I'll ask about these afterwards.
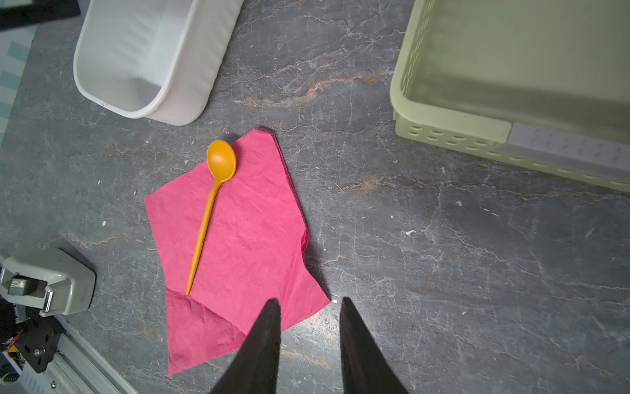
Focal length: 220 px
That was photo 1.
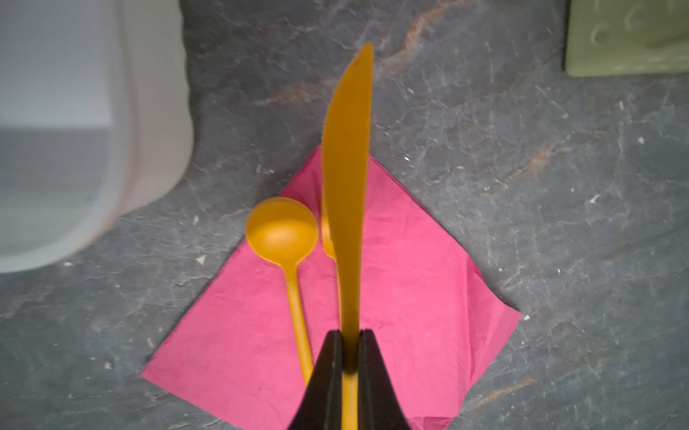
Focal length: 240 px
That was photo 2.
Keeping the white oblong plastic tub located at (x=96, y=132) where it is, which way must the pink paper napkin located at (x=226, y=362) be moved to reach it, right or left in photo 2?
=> left
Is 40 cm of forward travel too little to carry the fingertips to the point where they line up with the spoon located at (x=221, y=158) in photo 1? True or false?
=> false
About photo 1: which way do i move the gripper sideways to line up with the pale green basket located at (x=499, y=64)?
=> right
